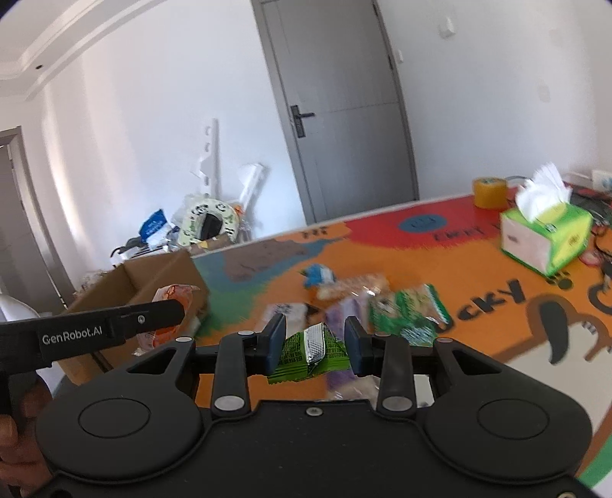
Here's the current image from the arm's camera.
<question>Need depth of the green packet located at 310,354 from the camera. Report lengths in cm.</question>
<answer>12.5 centimeters</answer>
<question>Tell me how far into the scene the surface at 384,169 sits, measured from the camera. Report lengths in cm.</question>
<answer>197.7 centimeters</answer>
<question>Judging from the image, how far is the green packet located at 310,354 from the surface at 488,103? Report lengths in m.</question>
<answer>1.208 meters</answer>
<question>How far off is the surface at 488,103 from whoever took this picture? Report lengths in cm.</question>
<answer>87.2 centimeters</answer>
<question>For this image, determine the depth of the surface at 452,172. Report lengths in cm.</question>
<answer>139.4 centimeters</answer>
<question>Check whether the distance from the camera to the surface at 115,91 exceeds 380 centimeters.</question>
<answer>No</answer>
